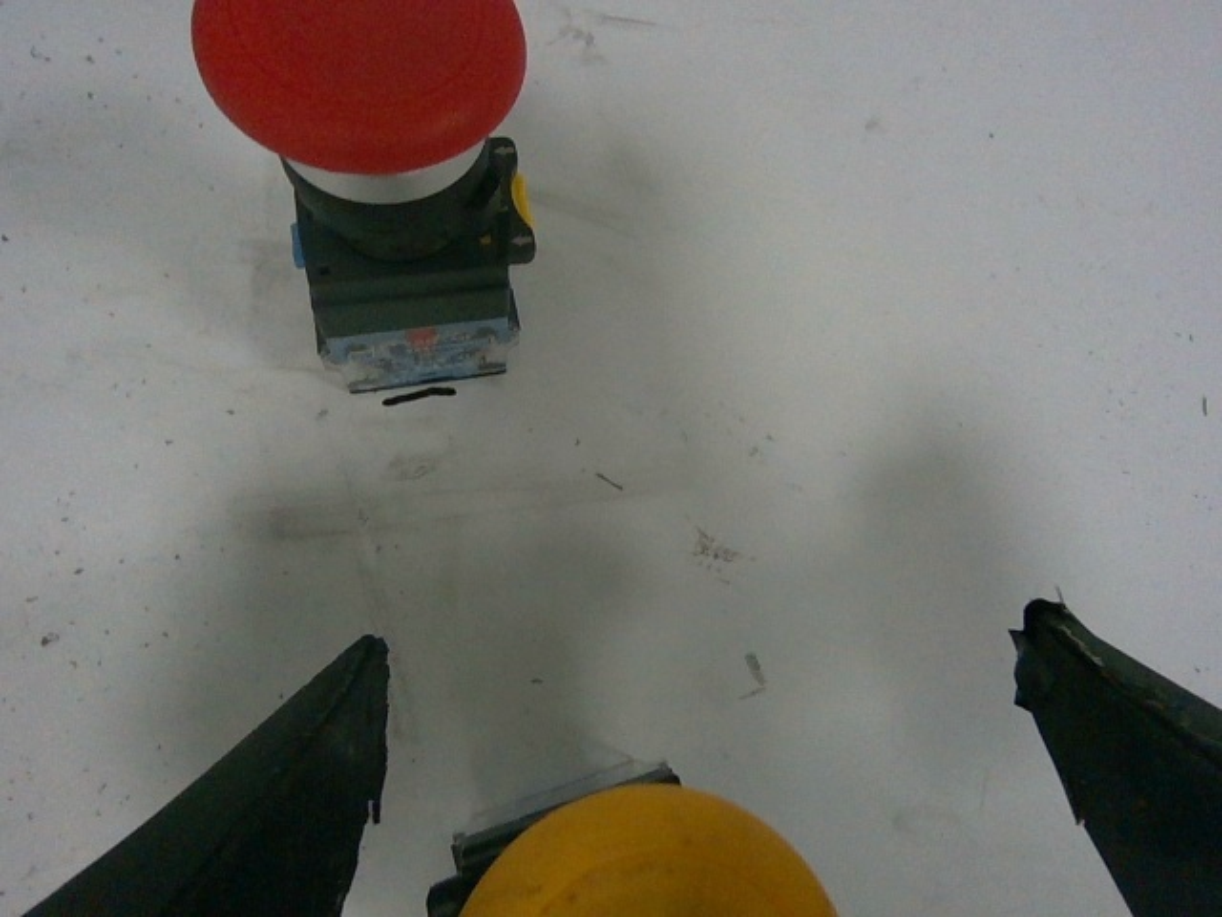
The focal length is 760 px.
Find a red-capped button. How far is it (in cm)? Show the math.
Location: (371, 86)
Edges: (207, 86), (520, 86)
Apparent size = 520 − 207 = 313 px
True size ≈ 3.5 cm
Distance = focal length × true size / apparent size = 760 × 3.5 / 313 = 8.5 cm
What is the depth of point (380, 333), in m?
0.13
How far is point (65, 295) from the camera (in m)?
0.15
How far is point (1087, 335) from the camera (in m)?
0.19
